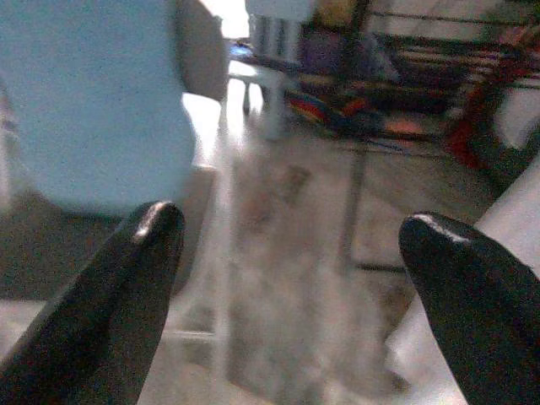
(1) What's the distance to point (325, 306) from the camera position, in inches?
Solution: Around 37.1 in.
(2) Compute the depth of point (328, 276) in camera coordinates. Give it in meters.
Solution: It's 1.020 m away.
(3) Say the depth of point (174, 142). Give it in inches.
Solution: Depth: 20.1 in.
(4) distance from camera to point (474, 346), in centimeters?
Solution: 7.1 cm, roughly.
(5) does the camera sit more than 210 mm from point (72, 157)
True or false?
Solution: True.
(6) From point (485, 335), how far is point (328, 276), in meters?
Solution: Best guess: 0.979 m.
